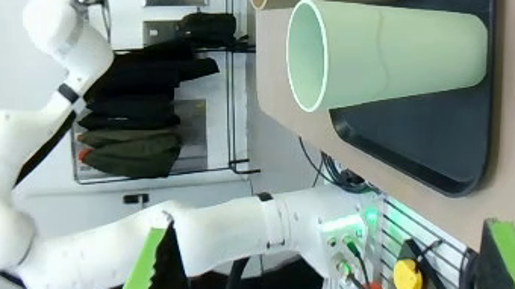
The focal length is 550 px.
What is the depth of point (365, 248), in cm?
98.3
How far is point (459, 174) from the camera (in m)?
0.51
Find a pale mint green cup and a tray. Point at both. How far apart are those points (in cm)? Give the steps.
Pale mint green cup: at (352, 52), depth ≈ 39.2 cm
Tray: at (436, 138), depth ≈ 54.1 cm
Offset across the image ≈ 12.2 cm
Depth offset = 54.1 − 39.2 = 14.9 cm
Distance = √(offset across the image² + depth offset²) = √(12.2² + 14.9²) = 19.3 cm
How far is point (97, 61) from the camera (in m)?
1.04
